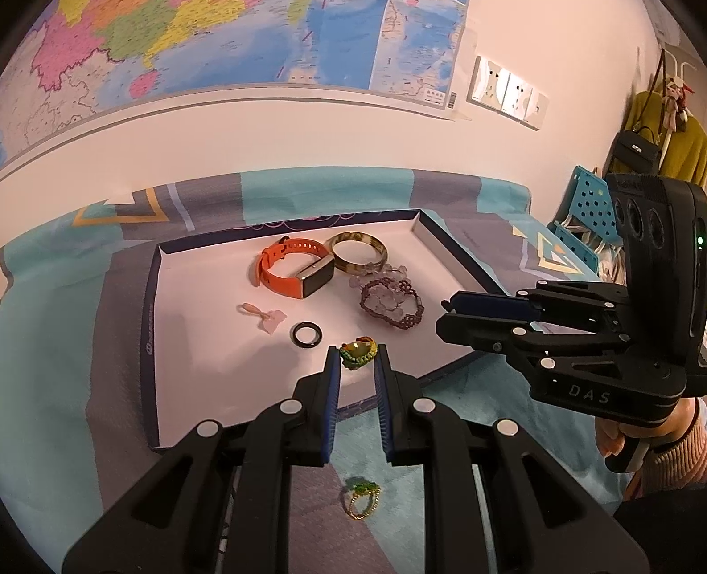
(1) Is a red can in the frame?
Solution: no
